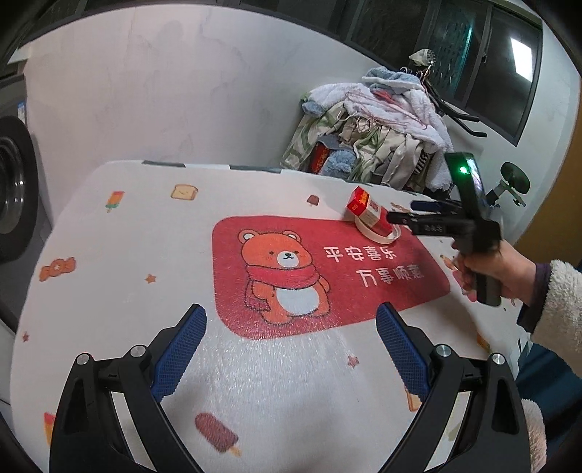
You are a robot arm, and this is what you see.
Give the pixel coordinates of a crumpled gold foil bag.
I can't find the crumpled gold foil bag in this picture.
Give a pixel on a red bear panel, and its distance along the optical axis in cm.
(284,277), 25.0 cm
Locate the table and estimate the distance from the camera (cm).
(128,255), 20.5 cm
